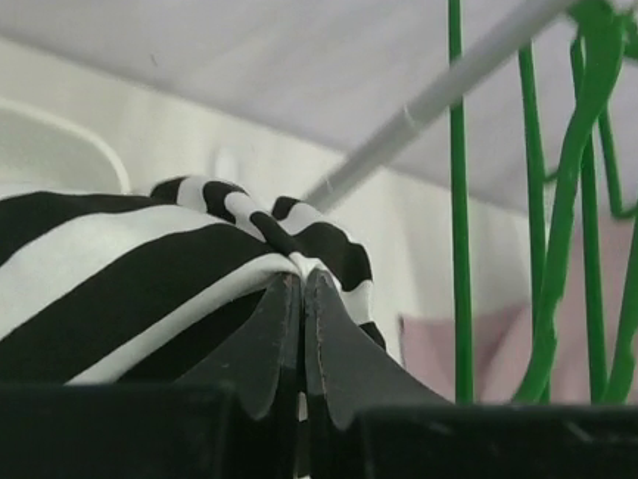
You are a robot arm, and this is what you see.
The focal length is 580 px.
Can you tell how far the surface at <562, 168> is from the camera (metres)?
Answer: roughly 0.295 metres
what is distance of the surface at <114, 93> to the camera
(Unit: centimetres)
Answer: roughly 66.9 centimetres
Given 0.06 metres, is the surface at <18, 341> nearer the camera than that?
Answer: nope
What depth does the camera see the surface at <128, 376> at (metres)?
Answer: roughly 0.144 metres
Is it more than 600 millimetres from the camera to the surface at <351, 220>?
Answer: yep
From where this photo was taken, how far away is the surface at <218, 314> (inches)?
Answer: roughly 6.0 inches
